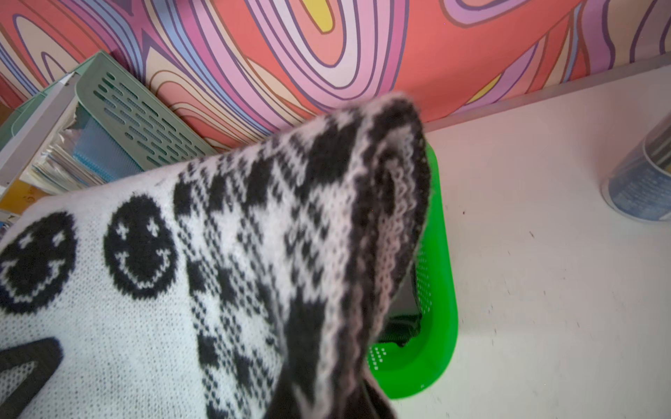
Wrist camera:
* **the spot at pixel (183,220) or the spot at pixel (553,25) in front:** The spot at pixel (183,220)
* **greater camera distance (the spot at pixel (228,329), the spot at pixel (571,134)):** The spot at pixel (571,134)
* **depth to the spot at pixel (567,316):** 238 millimetres
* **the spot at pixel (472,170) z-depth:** 335 millimetres
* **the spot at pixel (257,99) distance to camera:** 399 millimetres
